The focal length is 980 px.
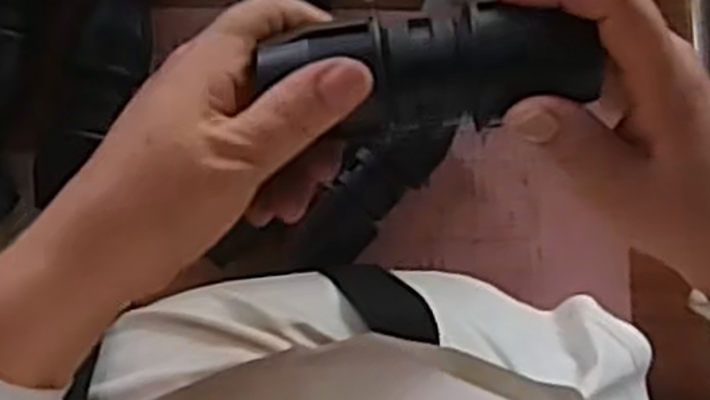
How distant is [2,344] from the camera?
325 mm

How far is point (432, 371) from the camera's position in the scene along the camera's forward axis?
1.192 ft

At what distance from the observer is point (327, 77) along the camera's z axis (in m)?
0.323

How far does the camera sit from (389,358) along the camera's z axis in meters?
0.372

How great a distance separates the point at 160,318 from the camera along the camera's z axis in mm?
475

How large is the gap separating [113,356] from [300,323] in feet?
0.320

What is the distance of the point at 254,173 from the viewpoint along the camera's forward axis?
1.076ft

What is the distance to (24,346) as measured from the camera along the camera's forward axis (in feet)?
1.068

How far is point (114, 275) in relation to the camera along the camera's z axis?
327 mm

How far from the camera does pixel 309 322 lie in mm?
431

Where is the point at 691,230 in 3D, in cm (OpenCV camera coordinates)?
(11.7, 1.0, 34.4)

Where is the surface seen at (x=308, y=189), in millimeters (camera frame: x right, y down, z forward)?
(-18, -5, 374)

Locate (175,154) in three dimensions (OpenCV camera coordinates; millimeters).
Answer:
(-58, -15, 320)
